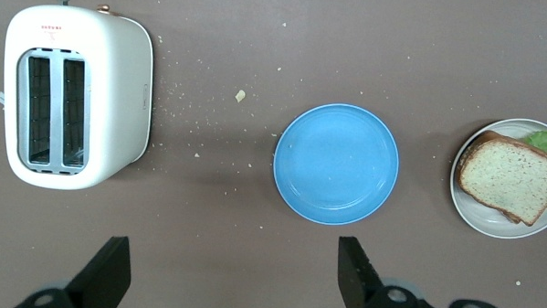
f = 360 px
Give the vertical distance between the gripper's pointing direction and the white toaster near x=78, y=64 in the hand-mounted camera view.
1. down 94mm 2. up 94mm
2. up 94mm
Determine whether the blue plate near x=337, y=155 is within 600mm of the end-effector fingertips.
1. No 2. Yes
2. Yes
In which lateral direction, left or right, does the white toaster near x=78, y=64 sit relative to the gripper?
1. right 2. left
2. left
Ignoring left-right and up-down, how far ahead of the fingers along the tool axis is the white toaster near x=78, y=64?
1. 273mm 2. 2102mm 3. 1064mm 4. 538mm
1. 273mm
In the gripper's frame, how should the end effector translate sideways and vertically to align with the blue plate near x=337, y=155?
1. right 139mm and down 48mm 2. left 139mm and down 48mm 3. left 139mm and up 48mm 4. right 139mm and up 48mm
1. right 139mm and down 48mm
